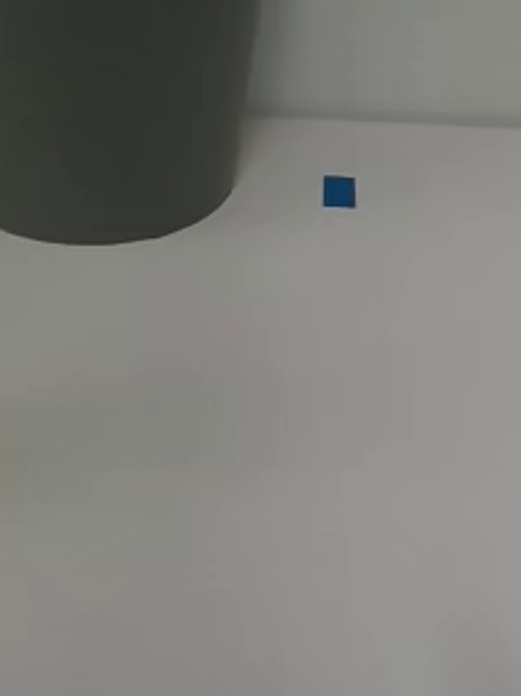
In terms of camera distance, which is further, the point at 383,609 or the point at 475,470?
the point at 475,470

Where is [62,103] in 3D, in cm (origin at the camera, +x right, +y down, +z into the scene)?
(-9.3, -11.4, 43.8)

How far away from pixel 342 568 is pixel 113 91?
0.778 ft

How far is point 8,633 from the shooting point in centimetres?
31.1

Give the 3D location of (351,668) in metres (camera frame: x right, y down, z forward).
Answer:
(0.028, 0.095, 0.306)

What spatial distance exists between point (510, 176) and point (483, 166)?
18 mm

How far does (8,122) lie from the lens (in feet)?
1.48

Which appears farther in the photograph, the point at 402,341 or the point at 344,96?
the point at 344,96

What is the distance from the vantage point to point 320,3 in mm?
588

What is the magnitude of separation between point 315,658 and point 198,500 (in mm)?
75

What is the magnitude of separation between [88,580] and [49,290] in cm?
17.2

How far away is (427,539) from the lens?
0.35 metres

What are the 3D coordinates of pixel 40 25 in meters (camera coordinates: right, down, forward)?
(-0.098, -0.143, 0.411)

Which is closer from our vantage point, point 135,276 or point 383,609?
point 383,609

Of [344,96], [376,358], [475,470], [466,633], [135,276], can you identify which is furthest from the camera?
[344,96]

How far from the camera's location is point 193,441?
38.2 centimetres

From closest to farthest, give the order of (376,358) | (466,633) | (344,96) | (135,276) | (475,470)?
(466,633), (475,470), (376,358), (135,276), (344,96)

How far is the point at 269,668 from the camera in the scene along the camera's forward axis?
0.30 m

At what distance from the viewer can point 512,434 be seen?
1.285 feet

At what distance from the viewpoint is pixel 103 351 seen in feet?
1.39

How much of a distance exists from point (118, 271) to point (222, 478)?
0.15 meters

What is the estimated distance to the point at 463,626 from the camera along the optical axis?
1.048 feet

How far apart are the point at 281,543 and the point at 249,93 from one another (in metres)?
0.37
